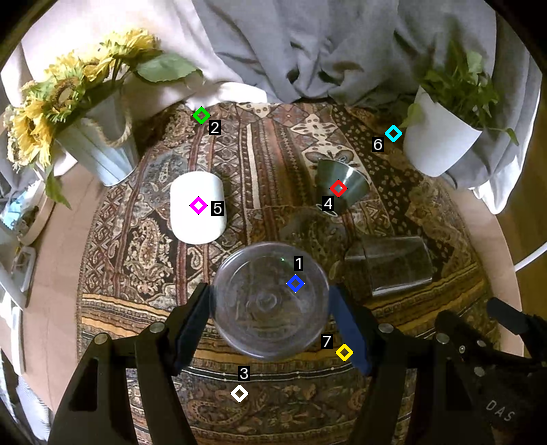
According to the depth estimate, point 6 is 14.4 in from the camera.
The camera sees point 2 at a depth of 15.3 in.
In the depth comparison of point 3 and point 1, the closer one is point 1.
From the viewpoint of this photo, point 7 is 7.4 in away.
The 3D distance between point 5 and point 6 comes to 16.5 in.
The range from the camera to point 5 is 8.4 in.
